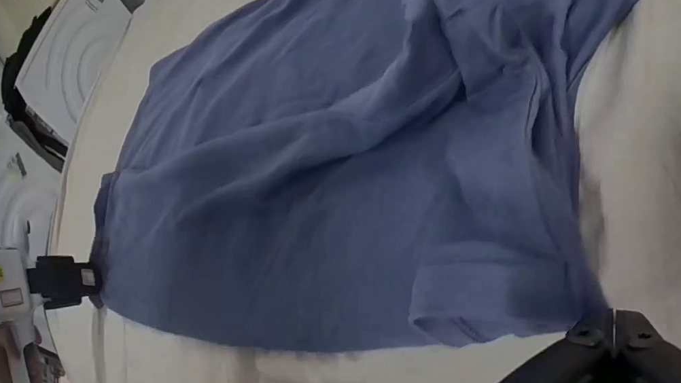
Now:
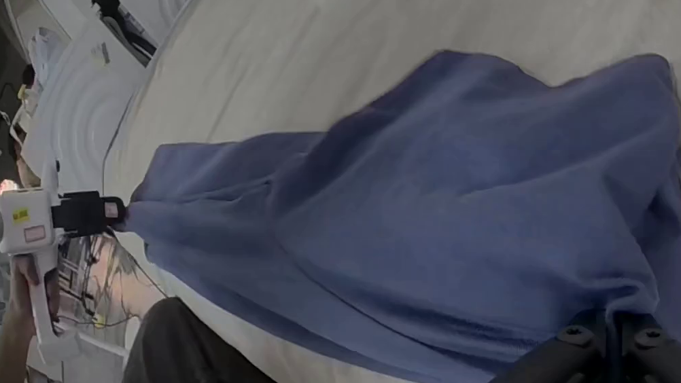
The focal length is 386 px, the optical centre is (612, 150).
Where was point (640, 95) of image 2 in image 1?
hidden
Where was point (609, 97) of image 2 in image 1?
hidden
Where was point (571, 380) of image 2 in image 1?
on the gripper
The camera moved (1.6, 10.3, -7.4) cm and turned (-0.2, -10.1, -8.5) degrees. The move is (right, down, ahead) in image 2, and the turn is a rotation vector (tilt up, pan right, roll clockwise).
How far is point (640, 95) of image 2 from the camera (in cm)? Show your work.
Same point in image 1: hidden, so can't triangulate
Depth ≈ 19.1 cm
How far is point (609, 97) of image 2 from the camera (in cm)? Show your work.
Same point in image 1: hidden, so can't triangulate
Depth ≈ 19.1 cm
